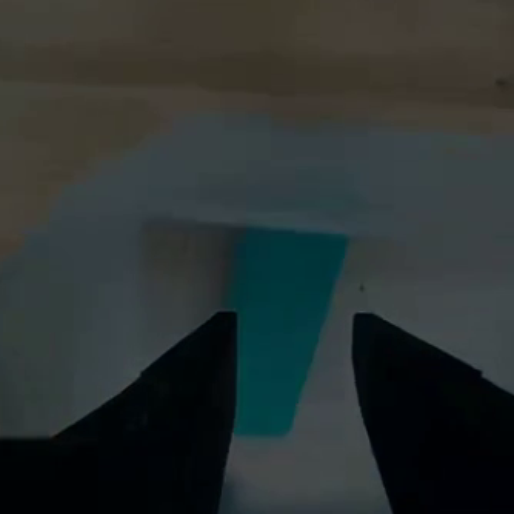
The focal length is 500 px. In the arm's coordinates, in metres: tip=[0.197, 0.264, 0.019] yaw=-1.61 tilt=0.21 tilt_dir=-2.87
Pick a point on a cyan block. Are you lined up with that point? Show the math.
Cyan block: pixel (280, 328)
Going straight down, the gripper lands at: (285, 268)
Error right in the picture ~ -0.001 m
Error up in the picture ~ -0.019 m
Picture right, in the arm's axes = (cos(yaw), sin(yaw)) = (cos(-1.61), sin(-1.61)) = (-0.039, -0.999)
Picture up, in the arm's axes = (-sin(yaw), cos(yaw)) = (0.999, -0.039)
Move = error right * picture right + error up * picture up = -0.001 * (-0.039, -0.999) + (-0.019) * (0.999, -0.039) = (-0.019, 0.002) m
New position = tip + move = (0.197, 0.264) + (-0.019, 0.002) = (0.178, 0.266) m
Length of the move = sqrt((-0.019)**2 + 0.002**2) = 0.019 m
Lined up (within 0.02 m)? 0.019 < 0.02, so yes
